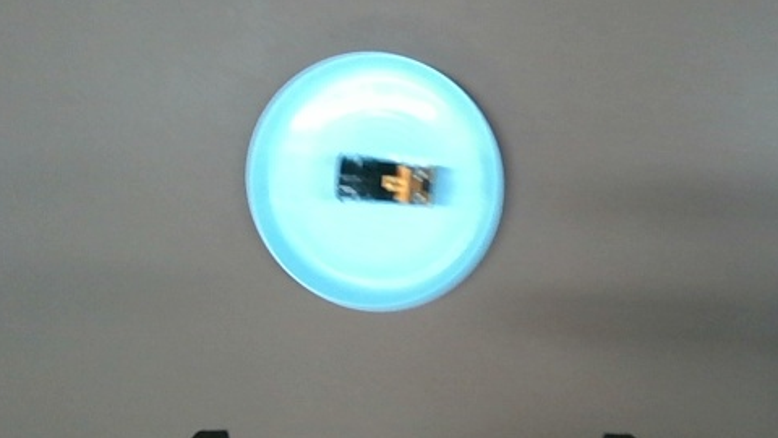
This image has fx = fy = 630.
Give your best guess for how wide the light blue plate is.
About 18.9 cm, judging by the image.
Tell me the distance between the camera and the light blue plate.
45.2 cm or so.
